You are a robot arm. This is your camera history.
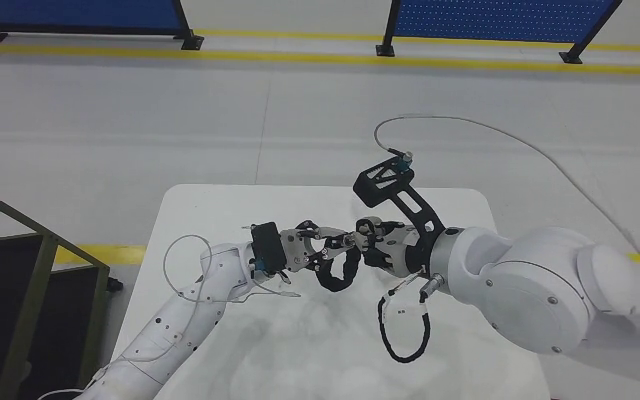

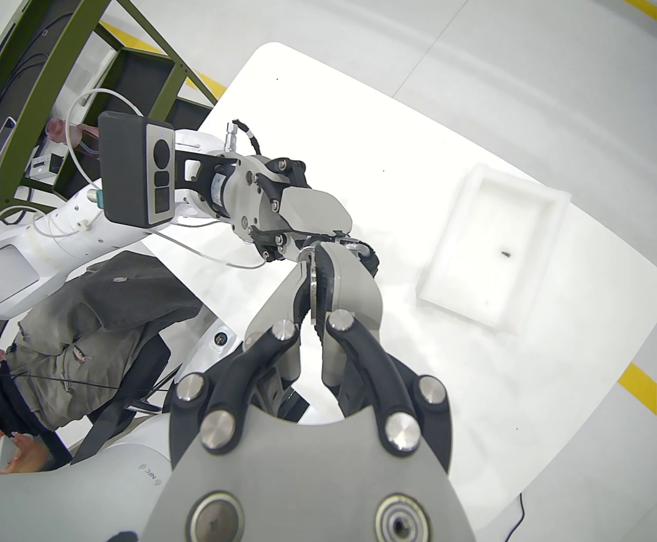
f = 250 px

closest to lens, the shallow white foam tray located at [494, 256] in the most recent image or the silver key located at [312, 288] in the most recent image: The silver key.
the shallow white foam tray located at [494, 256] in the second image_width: 174mm.
